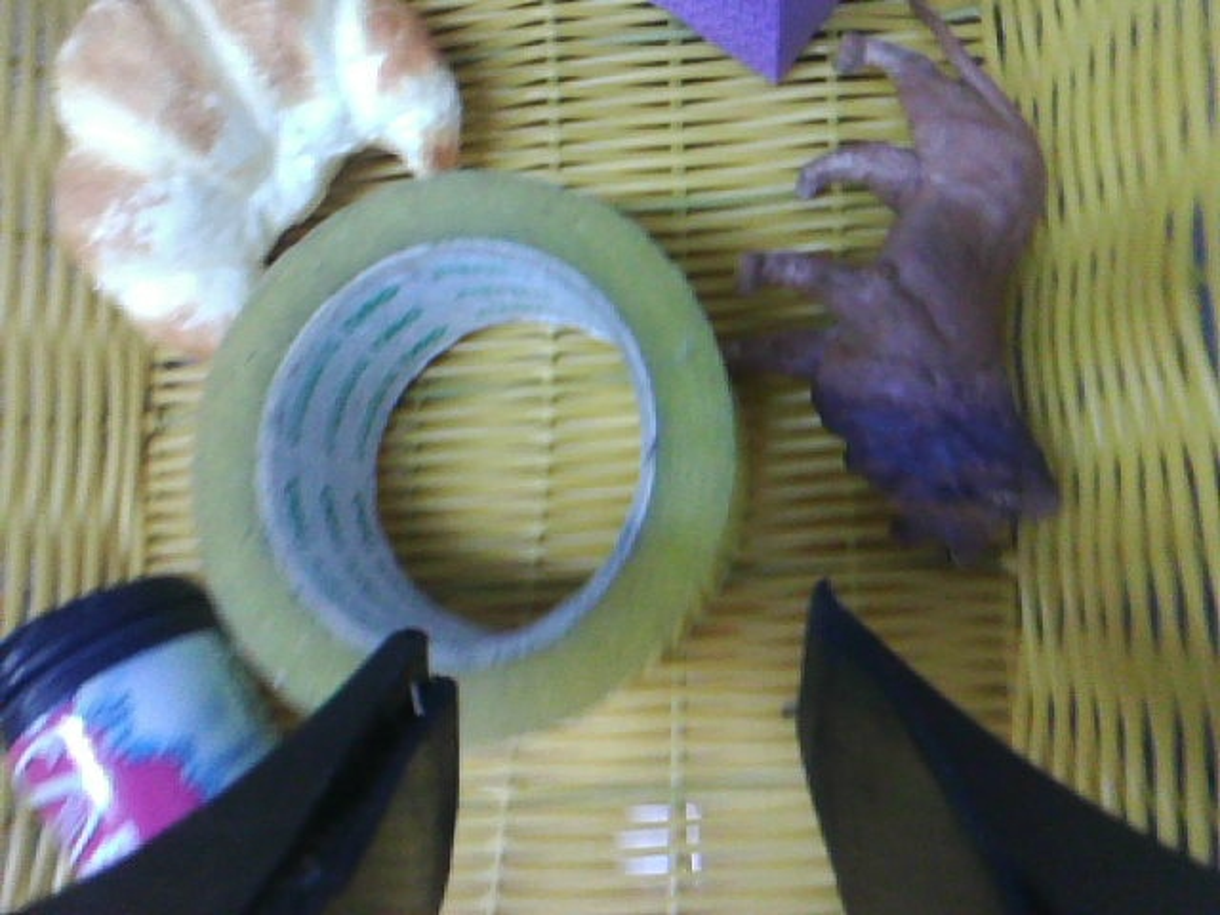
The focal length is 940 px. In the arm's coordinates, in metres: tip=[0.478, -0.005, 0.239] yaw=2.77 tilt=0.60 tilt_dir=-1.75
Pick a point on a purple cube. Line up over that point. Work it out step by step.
Purple cube: pixel (765, 33)
Spot straight below the gripper: (687, 674)
Gap right in the picture ≈ 0.026 m
Gap up in the picture ≈ 0.141 m
Picture right, in the arm's axes = (cos(yaw), sin(yaw)) = (cos(2.77), sin(2.77)) = (-0.932, 0.363)
Picture up, in the arm's axes = (-sin(yaw), cos(yaw)) = (-0.363, -0.932)
Move = gap right · picture right + gap up · picture up = 0.026 · (-0.932, 0.363) + 0.141 · (-0.363, -0.932) = (-0.075, -0.122) m
New position = tip + move = (0.478, -0.005) + (-0.075, -0.122) = (0.403, -0.127) m
Distance to move = √((-0.075)² + (-0.122)²) = 0.143 m
Lined up before the move (within 0.02 m)? 0.143 ≥ 0.02, so no
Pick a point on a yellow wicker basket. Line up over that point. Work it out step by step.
Yellow wicker basket: pixel (662, 801)
Spot straight below the gripper: (687, 674)
Gap right in the picture ≈ -0.007 m
Gap up in the picture ≈ -0.029 m
Picture right, in the arm's axes = (cos(yaw), sin(yaw)) = (cos(2.77), sin(2.77)) = (-0.932, 0.363)
Picture up, in the arm's axes = (-sin(yaw), cos(yaw)) = (-0.363, -0.932)
Move = gap right · picture right + gap up · picture up = -0.007 · (-0.932, 0.363) + (-0.029) · (-0.363, -0.932) = (0.017, 0.024) m
New position = tip + move = (0.478, -0.005) + (0.017, 0.024) = (0.495, 0.019) m
Distance to move = √(0.017² + 0.024²) = 0.029 m
Lined up before the move (within 0.02 m)? 0.029 ≥ 0.02, so no
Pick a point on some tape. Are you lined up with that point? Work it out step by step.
Tape: pixel (429, 262)
Spot straight below the gripper: (687, 674)
Gap right in the picture ≈ -0.046 m
Gap up in the picture ≈ 0.084 m
Picture right, in the arm's axes = (cos(yaw), sin(yaw)) = (cos(2.77), sin(2.77)) = (-0.932, 0.363)
Picture up, in the arm's axes = (-sin(yaw), cos(yaw)) = (-0.363, -0.932)
Move = gap right · picture right + gap up · picture up = -0.046 · (-0.932, 0.363) + 0.084 · (-0.363, -0.932) = (0.012, -0.095) m
New position = tip + move = (0.478, -0.005) + (0.012, -0.095) = (0.490, -0.100) m
Distance to move = √(0.012² + (-0.095)²) = 0.096 m
Lined up (within 0.02 m)? 0.096 ≥ 0.02, so no
